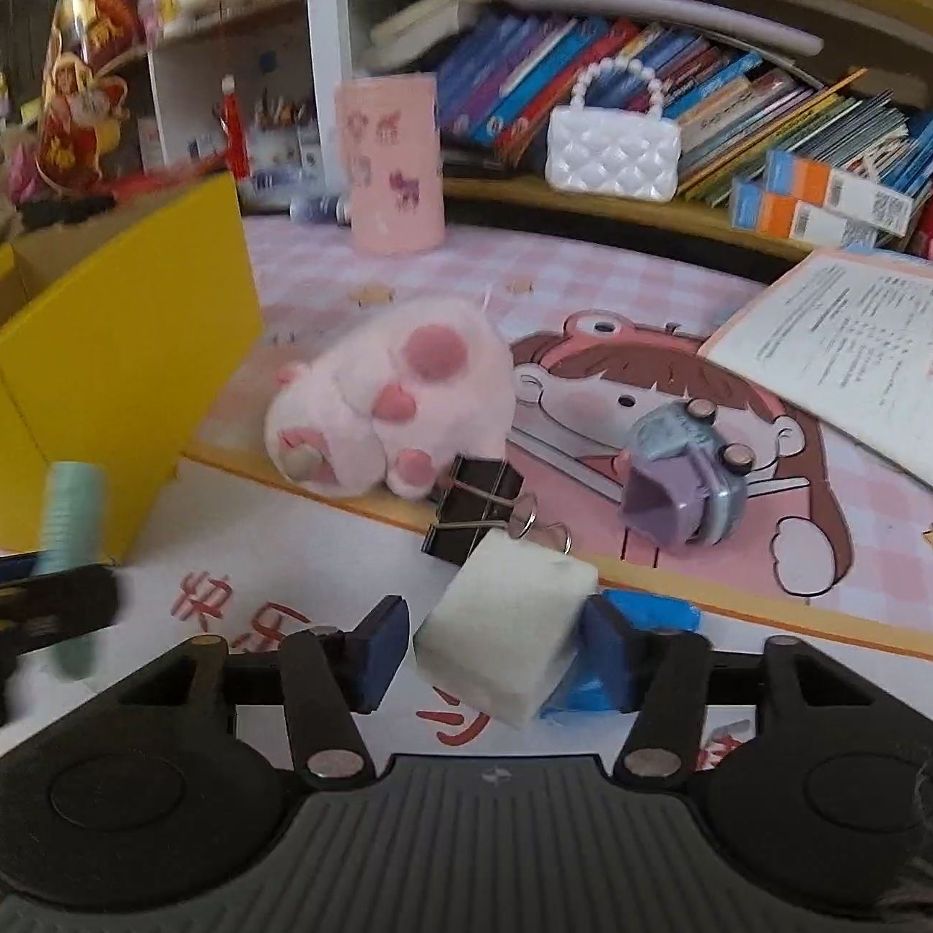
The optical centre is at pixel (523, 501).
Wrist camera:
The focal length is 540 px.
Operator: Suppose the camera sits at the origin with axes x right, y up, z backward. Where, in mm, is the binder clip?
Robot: (-8, -11, -193)
